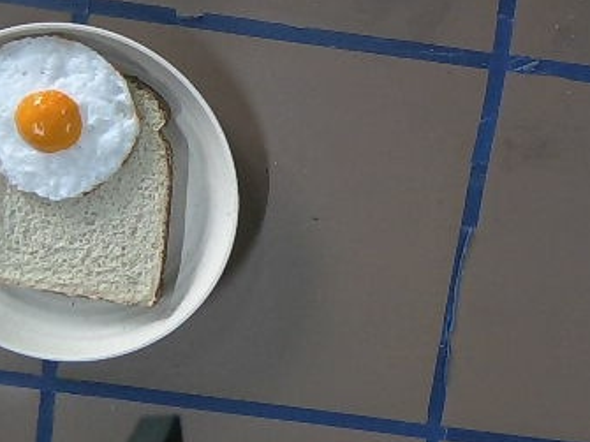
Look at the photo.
Query: To line up with the bread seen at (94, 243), does the gripper go right or left?
Result: Left
Query: Quick check: is the egg left or right of the hand in the frame?
Result: Left
Query: Does the gripper overshoot the egg with its fingertips when it advances 60 centimeters in its pointing direction?
Result: Yes
